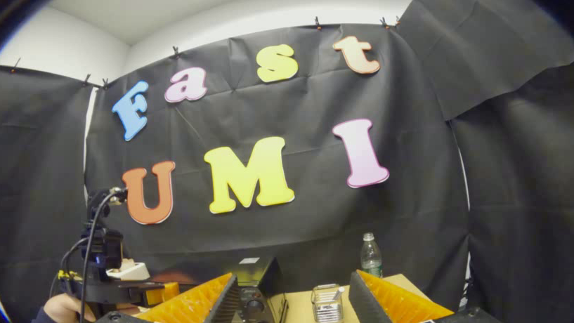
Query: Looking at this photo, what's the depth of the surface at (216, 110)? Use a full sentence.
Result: The depth of the surface at (216, 110) is 0.977 m.
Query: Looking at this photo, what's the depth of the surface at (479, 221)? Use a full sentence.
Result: The depth of the surface at (479, 221) is 0.604 m.
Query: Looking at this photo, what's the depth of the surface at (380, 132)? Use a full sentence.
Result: The depth of the surface at (380, 132) is 0.850 m.
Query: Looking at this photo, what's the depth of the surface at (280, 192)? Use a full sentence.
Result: The depth of the surface at (280, 192) is 0.848 m.
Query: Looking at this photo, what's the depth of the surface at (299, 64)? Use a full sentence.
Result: The depth of the surface at (299, 64) is 0.995 m.
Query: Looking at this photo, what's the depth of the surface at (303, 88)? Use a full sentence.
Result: The depth of the surface at (303, 88) is 0.962 m.
